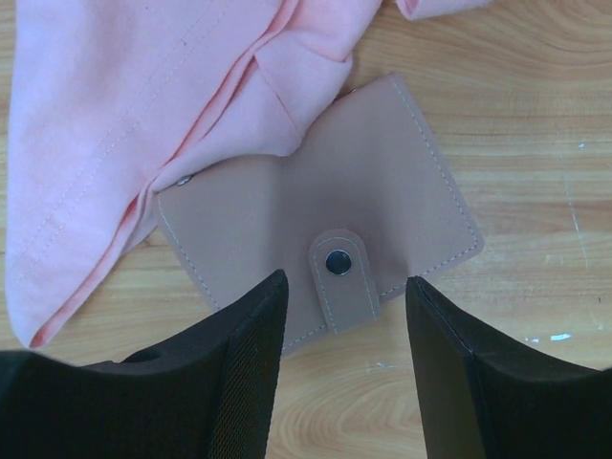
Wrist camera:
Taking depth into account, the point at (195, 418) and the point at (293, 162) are 0.102 metres apart.
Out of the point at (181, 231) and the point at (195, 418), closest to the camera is the point at (195, 418).
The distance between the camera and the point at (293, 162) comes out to 0.151 metres.
